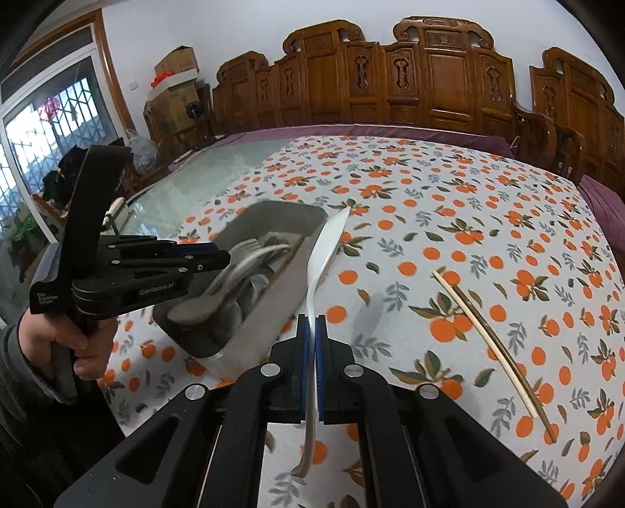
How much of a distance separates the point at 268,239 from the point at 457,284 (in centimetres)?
24.7

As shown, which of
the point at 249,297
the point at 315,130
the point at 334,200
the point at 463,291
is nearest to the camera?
the point at 463,291

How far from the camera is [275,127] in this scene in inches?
56.68

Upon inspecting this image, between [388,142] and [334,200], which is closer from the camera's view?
[334,200]

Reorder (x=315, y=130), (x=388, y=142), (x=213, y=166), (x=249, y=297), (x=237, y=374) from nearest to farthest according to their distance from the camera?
(x=237, y=374)
(x=249, y=297)
(x=388, y=142)
(x=213, y=166)
(x=315, y=130)

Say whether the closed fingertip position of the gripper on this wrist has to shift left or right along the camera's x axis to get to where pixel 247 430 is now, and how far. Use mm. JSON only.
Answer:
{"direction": "left", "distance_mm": 18}

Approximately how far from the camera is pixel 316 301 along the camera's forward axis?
0.25m

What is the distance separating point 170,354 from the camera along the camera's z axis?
9.15 inches

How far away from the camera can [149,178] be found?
4.889 ft

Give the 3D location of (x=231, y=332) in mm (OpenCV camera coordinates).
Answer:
(-85, 73, 239)

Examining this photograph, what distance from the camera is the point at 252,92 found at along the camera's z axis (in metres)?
1.38

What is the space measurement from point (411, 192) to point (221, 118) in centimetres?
191.9

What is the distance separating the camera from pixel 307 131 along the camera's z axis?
116.9 cm

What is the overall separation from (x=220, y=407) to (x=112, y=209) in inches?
30.13

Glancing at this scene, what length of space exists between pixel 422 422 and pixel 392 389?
0.02 m

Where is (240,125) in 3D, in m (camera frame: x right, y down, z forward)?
(-0.544, -1.065, 1.583)

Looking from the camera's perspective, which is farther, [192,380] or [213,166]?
[213,166]

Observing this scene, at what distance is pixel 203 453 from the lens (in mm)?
49

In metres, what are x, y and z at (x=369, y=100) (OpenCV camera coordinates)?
(0.314, -0.871, 1.042)

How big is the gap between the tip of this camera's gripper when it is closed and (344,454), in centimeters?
11.2

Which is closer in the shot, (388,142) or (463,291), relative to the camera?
(463,291)

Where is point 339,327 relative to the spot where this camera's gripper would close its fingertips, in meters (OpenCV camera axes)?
(0.026, 0.024, 0.094)

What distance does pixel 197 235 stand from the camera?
0.40 metres

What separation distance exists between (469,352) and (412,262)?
4.84 inches

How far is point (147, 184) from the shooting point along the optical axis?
148.5cm

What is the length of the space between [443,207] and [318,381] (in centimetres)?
33.4

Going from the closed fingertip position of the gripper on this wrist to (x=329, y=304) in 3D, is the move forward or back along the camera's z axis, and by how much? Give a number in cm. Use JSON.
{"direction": "forward", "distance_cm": 11.5}
